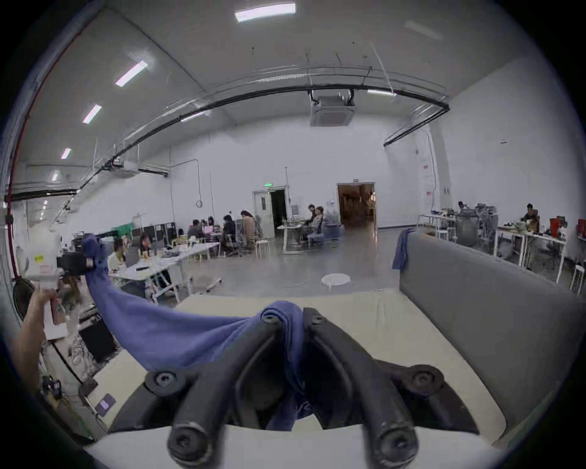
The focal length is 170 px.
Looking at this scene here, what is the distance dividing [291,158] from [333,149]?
5.878 ft

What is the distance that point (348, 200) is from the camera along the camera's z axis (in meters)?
7.16

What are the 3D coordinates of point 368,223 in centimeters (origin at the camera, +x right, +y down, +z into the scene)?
(341.2, -49.7, 732.2)

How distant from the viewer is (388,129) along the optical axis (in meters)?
6.12

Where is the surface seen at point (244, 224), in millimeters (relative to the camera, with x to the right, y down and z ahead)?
(-1452, -315, 5104)

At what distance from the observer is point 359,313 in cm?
108.7

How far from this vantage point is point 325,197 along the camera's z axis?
22.774 ft

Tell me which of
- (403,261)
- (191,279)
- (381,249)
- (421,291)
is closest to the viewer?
(421,291)

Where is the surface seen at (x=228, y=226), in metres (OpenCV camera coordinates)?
(-1.849, -0.248, 4.774)

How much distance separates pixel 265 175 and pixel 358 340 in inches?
276.99

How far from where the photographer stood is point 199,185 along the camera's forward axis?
7228mm

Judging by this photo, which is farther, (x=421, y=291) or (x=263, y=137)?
(x=263, y=137)

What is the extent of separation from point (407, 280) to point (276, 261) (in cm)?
340.2

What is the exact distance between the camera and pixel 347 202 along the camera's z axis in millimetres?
7202

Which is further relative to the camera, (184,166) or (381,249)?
(184,166)

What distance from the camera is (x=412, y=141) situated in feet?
20.01

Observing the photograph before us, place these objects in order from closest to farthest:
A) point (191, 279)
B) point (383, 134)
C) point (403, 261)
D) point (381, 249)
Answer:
1. point (403, 261)
2. point (191, 279)
3. point (381, 249)
4. point (383, 134)

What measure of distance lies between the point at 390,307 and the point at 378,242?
14.746 feet

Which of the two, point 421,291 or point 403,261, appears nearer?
point 421,291

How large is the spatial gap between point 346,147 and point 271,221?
14.890 feet

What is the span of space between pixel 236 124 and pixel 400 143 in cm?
749.7

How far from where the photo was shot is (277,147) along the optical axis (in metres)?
6.71

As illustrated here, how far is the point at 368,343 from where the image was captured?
2.574ft
